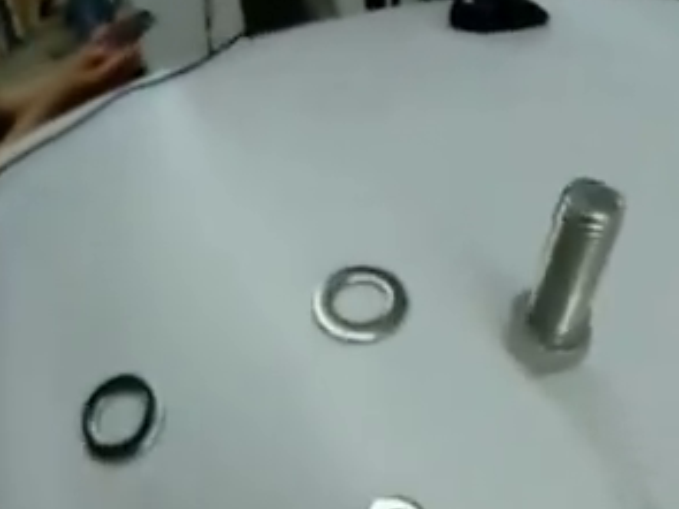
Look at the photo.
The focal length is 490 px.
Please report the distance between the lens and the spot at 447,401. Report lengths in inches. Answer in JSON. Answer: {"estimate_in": 6.0}
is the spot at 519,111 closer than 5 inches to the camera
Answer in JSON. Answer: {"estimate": false}
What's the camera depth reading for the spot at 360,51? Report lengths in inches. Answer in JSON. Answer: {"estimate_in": 15.0}
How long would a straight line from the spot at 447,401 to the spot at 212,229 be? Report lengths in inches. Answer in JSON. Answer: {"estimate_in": 5.4}
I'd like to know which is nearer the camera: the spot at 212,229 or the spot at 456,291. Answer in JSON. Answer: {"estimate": "spot at 456,291"}
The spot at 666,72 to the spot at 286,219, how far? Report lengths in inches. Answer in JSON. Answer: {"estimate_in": 15.2}
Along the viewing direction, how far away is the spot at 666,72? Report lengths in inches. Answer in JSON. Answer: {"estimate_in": 14.2}
